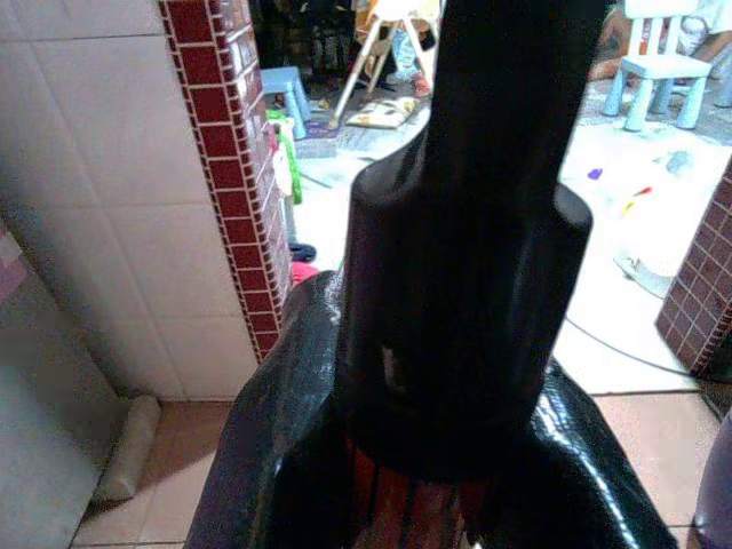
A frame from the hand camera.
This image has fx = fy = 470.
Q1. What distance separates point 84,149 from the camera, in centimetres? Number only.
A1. 69.1

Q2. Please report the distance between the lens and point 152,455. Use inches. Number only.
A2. 36.8

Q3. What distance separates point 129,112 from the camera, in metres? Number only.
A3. 0.655

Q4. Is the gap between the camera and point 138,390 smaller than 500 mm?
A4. No

